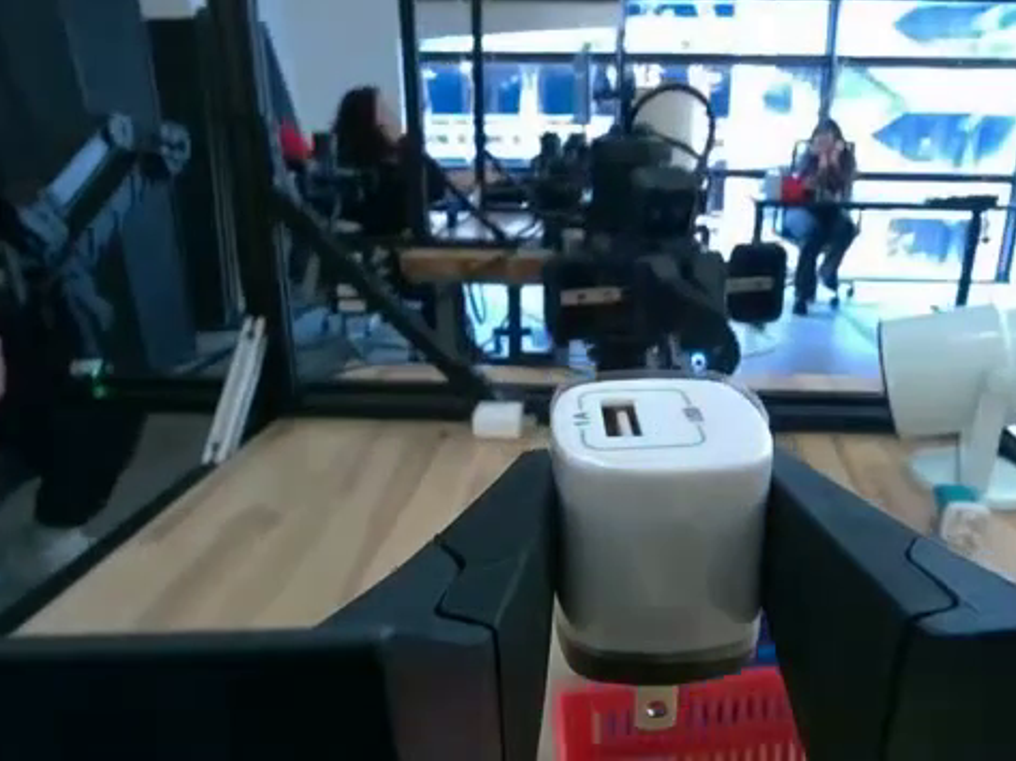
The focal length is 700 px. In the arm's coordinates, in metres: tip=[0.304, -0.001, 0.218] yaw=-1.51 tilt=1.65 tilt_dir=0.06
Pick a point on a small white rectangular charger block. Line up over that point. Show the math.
Small white rectangular charger block: at (656, 504)
Spot straight below the gripper: (667, 486)
Error right in the image ≈ -0.003 m
Error up in the image ≈ -0.019 m
Image right, in the arm's axes = (cos(yaw), sin(yaw)) = (cos(-1.51), sin(-1.51)) = (0.061, -0.998)
Image up, in the arm's axes = (-sin(yaw), cos(yaw)) = (0.998, 0.061)
Move = error right × image right + error up × image up = -0.003 × (0.061, -0.998) + (-0.019) × (0.998, 0.061) = (-0.019, 0.002) m
New position = tip + move = (0.304, -0.001) + (-0.019, 0.002) = (0.285, 0.001) m
Distance to move = √((-0.019)² + 0.002²) = 0.019 m
Lined up to begin with (within 0.02 m)? 0.019 < 0.02, so yes
